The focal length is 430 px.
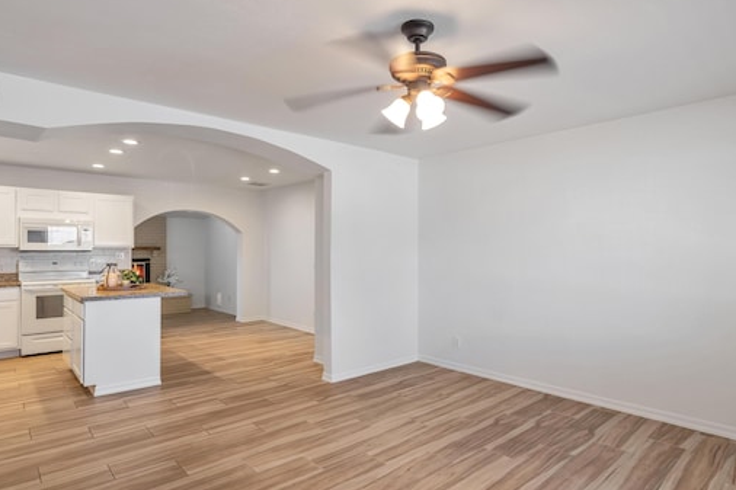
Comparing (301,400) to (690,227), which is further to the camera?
(301,400)

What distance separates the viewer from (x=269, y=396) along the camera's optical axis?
4.17 meters

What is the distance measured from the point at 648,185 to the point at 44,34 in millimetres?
4315

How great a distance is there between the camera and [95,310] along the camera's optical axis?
14.0 ft

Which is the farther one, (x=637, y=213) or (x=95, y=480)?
(x=637, y=213)

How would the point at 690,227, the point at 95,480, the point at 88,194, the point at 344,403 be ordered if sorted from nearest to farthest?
the point at 95,480
the point at 690,227
the point at 344,403
the point at 88,194

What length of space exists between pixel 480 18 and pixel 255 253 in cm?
701

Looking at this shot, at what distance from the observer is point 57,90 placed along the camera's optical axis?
320 centimetres

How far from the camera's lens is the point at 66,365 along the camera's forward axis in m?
5.40

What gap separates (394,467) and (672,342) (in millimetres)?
2498

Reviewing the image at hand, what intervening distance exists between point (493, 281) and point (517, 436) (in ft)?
6.09

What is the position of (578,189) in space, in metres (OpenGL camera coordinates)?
(2.00, 0.52, -4.04)

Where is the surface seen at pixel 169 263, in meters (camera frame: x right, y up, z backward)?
(-4.48, -0.45, -9.98)

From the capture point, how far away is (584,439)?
3.12 metres

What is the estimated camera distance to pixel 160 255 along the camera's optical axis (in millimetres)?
9732

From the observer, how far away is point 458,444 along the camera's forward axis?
121 inches

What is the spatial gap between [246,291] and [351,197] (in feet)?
14.2

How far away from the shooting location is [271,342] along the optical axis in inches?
261

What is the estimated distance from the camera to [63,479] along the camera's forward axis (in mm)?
2662

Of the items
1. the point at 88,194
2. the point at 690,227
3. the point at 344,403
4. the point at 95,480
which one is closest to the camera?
the point at 95,480

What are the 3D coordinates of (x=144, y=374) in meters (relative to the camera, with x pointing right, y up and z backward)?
(-2.30, -1.35, -4.51)

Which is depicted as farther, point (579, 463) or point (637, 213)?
point (637, 213)

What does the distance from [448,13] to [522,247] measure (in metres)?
2.85
